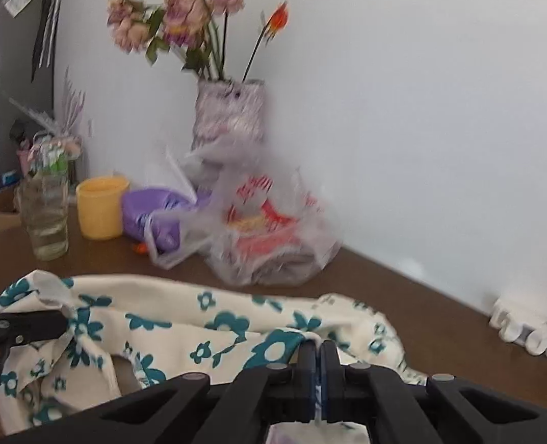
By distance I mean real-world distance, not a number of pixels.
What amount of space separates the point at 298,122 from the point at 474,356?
1.522 feet

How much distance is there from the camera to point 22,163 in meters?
2.063

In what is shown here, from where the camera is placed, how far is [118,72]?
1.273 metres

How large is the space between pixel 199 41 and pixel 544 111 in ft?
1.709

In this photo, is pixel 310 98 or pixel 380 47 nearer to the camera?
pixel 380 47

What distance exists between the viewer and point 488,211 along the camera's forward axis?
43.2 cm

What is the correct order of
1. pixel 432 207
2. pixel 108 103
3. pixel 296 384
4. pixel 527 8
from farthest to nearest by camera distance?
1. pixel 108 103
2. pixel 432 207
3. pixel 527 8
4. pixel 296 384

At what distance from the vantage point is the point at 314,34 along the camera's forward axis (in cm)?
57.7

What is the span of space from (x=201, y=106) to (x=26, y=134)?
2.157 meters

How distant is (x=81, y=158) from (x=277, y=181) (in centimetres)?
159.1

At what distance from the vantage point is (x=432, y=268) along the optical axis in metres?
0.512

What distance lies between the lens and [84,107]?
167.5 cm

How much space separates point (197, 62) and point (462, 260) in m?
0.542

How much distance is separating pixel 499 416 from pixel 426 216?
1.555 ft

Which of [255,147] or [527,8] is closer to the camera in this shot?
[527,8]

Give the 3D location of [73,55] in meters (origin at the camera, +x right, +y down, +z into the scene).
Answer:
(-1.162, -0.963, 1.811)

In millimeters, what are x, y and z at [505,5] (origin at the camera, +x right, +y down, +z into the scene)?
(269, -275, 345)

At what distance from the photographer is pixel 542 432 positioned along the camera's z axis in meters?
0.048

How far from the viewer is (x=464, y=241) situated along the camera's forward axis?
18.33 inches

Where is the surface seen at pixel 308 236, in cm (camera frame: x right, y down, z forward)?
(4.8, 2.0, 52.1)

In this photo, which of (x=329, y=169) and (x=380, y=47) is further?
(x=329, y=169)

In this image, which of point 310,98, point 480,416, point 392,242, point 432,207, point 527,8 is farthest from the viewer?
point 310,98

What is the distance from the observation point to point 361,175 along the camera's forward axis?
0.573 metres
